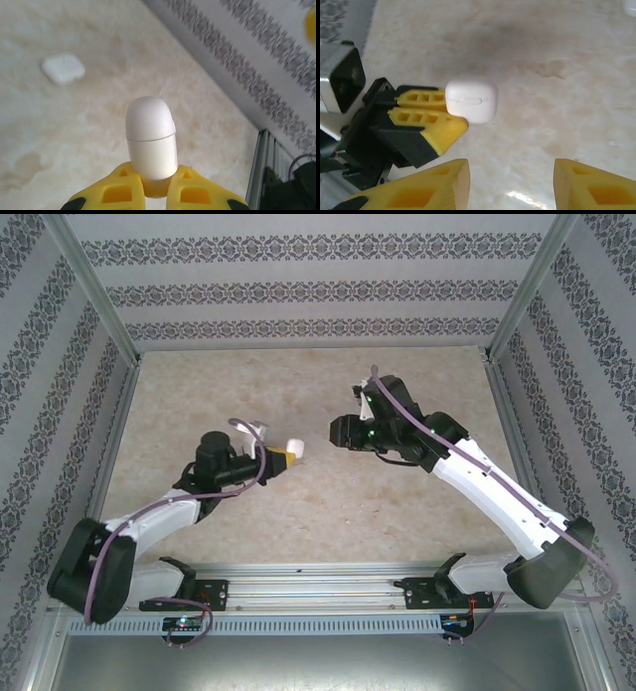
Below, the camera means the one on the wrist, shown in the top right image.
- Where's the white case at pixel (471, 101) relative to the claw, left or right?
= left
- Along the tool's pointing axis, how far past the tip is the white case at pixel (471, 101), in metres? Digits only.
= 0.109
